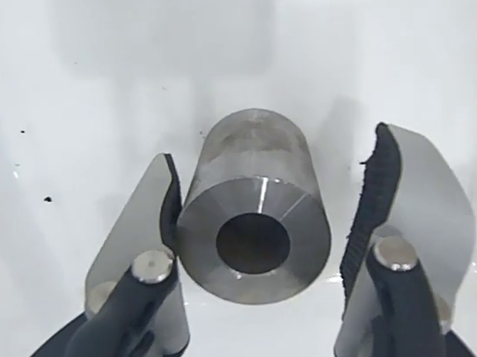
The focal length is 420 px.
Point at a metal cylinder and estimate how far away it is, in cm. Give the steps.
Pixel: (255, 236)
Opposite edges: (178, 226), (318, 191)
Apparent span = sqrt((318 - 178)^2 + (226 - 191)^2) = 144 px
True span: about 3.4 cm
Distance from the camera = focal length * true span / apparent span = 420 * 3.4 / 144 = 9.9 cm
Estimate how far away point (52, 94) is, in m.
0.138
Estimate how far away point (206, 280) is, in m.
0.104
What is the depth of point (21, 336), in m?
0.185
